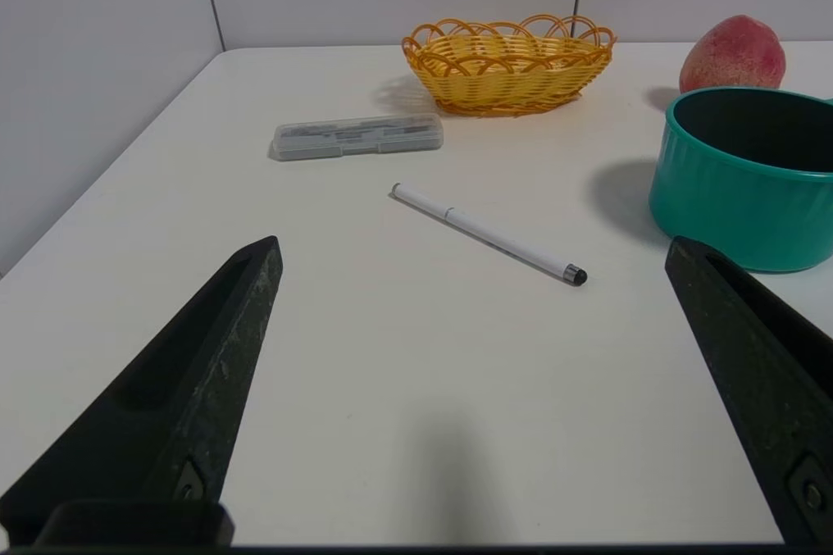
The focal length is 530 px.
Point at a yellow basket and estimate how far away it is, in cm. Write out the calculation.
Position in the image: (493, 74)
Opposite edges: (413, 70), (610, 60)
Span in pixels = √((610 − 413)² + (70 − 60)²) = 197 px
Real span ≈ 16.3 cm
Distance from the camera = focal length × real span ÷ span in pixels = 530 × 16.3 ÷ 197 = 43.9 cm
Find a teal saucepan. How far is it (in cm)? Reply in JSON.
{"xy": [814, 152], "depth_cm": 31.8}
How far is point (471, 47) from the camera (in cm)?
48.9
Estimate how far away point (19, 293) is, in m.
0.29
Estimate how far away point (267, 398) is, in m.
0.23
